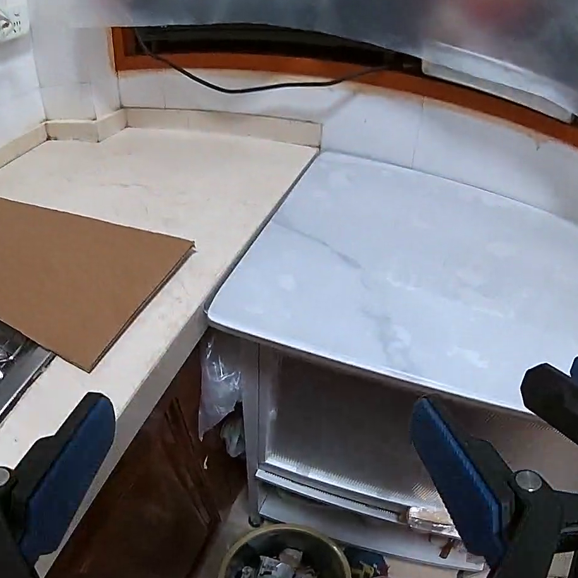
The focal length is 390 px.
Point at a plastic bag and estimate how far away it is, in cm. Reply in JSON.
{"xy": [220, 352], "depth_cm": 38.8}
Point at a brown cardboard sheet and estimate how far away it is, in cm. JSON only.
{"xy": [69, 281], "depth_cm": 34.3}
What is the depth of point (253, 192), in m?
0.482
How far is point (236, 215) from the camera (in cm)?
44.2
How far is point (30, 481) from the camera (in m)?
0.068
